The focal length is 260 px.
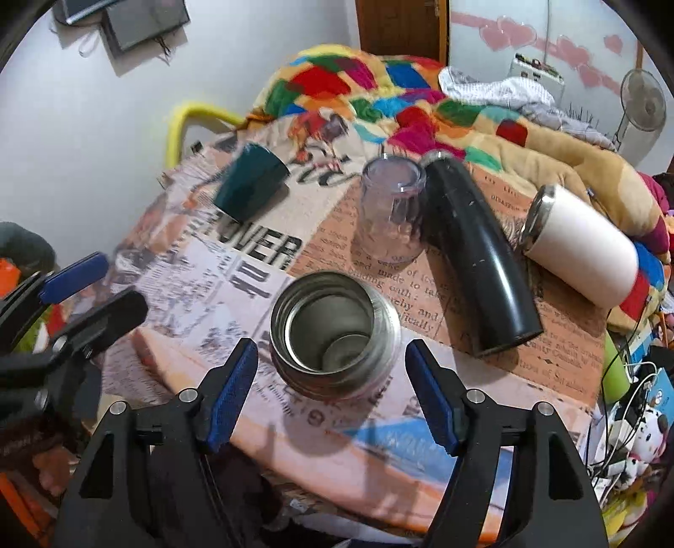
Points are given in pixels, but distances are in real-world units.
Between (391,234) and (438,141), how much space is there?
0.43m

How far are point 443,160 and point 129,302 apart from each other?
27.6 centimetres

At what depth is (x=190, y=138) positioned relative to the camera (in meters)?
1.09

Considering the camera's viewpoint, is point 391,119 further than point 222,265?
Yes

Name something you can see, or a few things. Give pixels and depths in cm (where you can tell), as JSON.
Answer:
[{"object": "dark green cup", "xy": [250, 185], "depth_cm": 27.8}, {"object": "steel cup", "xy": [334, 334], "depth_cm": 12.9}, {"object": "white flask", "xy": [583, 247]}, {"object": "newspaper-print cloth", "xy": [252, 269], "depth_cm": 27.6}, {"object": "clear cup", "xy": [391, 210]}, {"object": "black flask", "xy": [476, 252], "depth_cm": 17.6}]

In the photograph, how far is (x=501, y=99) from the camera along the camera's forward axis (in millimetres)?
504

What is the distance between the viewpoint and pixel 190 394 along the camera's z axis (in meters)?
0.07

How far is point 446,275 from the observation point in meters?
0.23

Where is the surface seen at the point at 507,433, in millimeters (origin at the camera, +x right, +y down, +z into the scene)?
(55, 48, 56)

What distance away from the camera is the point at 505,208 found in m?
0.36

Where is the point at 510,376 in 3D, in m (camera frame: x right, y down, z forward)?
(0.157, 0.085, 0.174)

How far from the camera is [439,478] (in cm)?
14.6

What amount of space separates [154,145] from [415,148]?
1.17 metres

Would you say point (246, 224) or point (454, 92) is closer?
point (246, 224)

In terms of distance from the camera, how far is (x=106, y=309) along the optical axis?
79mm

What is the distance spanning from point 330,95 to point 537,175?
1.736 ft

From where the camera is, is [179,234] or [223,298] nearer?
[223,298]

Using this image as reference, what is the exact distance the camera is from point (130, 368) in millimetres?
240
